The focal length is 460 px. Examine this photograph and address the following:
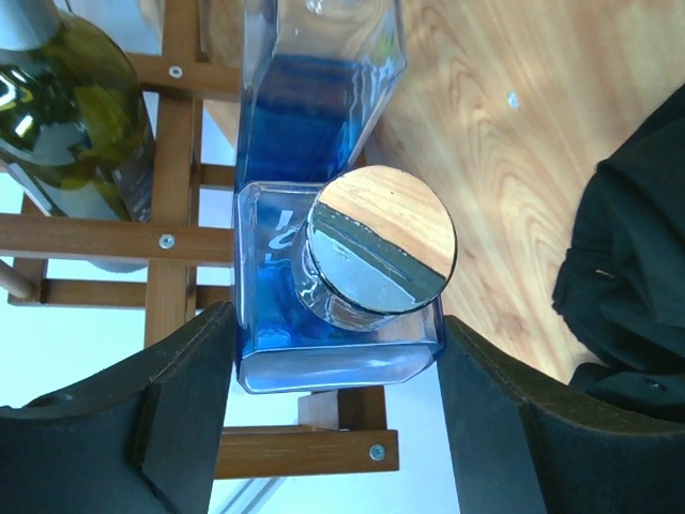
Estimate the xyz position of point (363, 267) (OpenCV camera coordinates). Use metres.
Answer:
(0.005, 0.002, 0.107)

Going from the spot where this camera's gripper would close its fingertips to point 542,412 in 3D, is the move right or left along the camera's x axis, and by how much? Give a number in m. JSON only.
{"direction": "right", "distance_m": 0.032}

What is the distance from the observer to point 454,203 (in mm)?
316

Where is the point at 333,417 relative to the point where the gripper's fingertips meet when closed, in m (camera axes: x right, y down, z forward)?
(-0.004, 0.063, 0.091)

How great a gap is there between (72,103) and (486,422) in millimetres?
201

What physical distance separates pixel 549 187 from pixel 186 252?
0.197 metres

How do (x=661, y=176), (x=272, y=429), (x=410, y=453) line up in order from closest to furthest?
(x=661, y=176)
(x=272, y=429)
(x=410, y=453)

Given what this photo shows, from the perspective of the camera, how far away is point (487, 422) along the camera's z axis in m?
0.096

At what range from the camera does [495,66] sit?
22.5 cm

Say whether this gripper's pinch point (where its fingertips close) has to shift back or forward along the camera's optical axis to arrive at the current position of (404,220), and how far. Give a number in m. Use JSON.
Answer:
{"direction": "back", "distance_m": 0.037}

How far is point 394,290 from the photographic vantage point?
10.7cm

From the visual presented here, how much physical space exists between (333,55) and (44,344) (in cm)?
43.1

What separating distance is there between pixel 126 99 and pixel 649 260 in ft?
0.774

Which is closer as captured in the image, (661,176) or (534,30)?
(661,176)

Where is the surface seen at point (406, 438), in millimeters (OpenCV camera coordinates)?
(73, 208, 527)

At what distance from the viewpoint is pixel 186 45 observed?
0.910 feet

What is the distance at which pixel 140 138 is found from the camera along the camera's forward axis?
0.768 feet

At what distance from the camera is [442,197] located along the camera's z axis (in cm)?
32.0

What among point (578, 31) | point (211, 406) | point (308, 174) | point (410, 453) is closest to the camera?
point (211, 406)

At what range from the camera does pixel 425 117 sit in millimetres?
280

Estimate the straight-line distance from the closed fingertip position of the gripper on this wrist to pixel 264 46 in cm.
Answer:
10.1

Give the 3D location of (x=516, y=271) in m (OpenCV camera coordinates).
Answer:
(0.120, 0.010, 0.319)

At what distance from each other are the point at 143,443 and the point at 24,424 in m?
0.031

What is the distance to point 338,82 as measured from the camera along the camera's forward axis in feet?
0.601

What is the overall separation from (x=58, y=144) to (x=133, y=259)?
0.206ft

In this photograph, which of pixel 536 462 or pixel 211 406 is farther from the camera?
pixel 211 406
